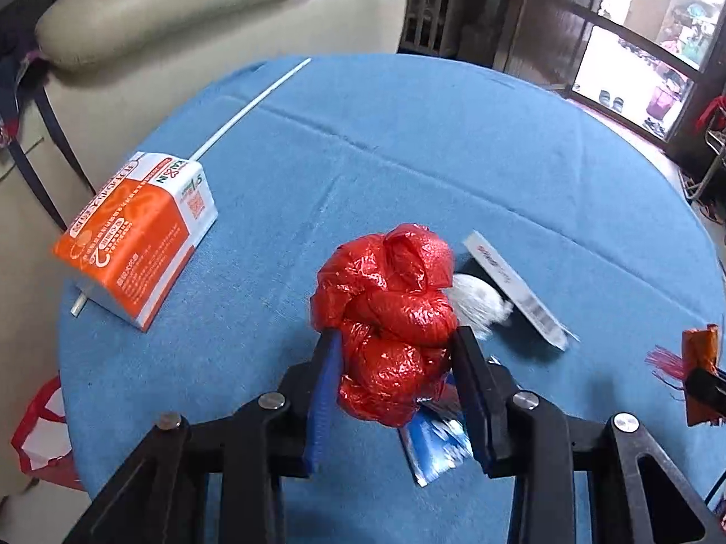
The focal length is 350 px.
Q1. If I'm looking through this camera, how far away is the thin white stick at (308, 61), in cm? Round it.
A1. It's about 56 cm away.

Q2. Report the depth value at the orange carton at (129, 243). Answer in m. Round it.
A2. Its depth is about 0.19 m.

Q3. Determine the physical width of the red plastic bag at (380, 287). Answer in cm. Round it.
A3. The red plastic bag at (380, 287): about 4 cm.

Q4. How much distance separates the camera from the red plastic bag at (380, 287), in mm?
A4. Roughly 125 mm from the viewpoint.

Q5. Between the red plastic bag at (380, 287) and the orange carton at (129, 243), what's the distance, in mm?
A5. I'd say 187 mm.

